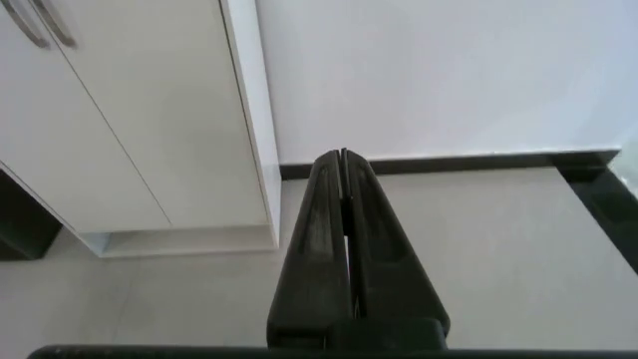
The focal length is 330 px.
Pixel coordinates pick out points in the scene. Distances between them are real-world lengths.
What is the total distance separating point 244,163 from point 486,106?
0.839 meters

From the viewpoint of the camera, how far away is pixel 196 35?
546 mm

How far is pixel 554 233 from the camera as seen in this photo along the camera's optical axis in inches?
41.21

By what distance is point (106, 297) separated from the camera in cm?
98.2

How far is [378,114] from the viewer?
1.110m

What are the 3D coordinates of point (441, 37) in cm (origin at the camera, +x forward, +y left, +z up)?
(90.6, -35.1, 38.6)

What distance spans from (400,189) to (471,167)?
30.5cm

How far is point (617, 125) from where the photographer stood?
1183 millimetres

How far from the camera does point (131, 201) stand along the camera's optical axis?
0.887 metres

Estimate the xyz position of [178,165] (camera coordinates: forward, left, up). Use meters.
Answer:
(0.783, 0.328, 0.025)

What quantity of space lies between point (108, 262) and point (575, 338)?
139.1cm

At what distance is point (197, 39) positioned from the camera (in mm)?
551

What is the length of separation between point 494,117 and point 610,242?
0.534 meters

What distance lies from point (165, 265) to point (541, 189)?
131.9cm

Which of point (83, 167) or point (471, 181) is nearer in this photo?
point (83, 167)

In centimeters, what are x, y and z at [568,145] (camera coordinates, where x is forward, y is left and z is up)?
(125.5, -98.8, 11.7)

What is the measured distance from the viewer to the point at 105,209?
2.978 ft

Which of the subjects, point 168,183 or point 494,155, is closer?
point 168,183

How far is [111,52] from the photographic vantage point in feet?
1.840

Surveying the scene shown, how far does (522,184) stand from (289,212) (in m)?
0.851

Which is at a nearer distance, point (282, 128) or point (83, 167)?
point (83, 167)
